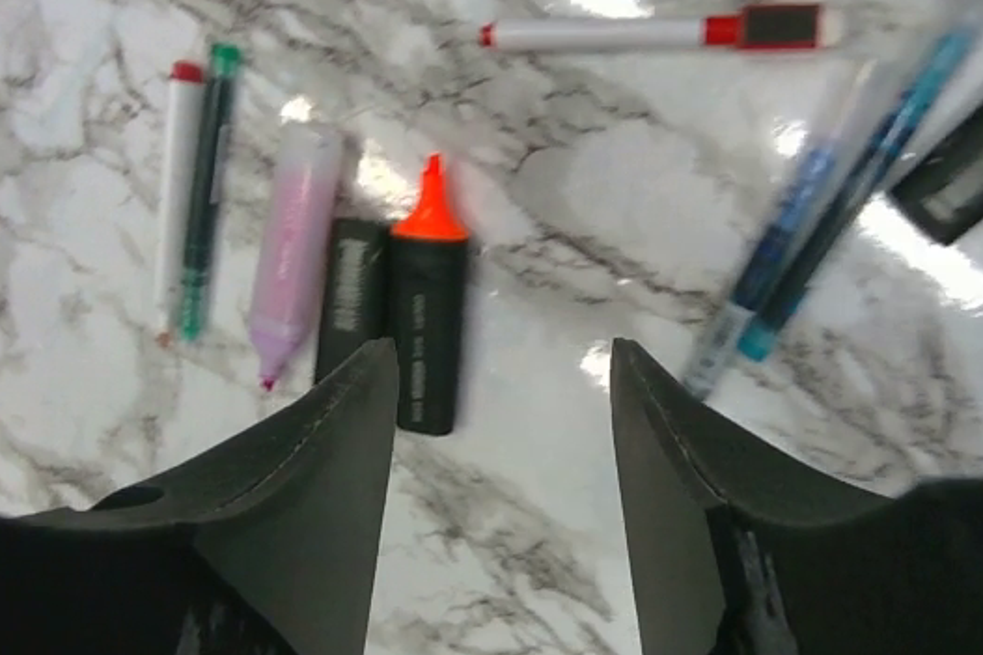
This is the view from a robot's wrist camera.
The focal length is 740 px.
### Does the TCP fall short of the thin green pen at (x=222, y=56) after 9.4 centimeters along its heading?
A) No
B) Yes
B

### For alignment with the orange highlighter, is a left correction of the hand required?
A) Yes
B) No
A

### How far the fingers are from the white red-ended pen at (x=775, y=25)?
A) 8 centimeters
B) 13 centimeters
B

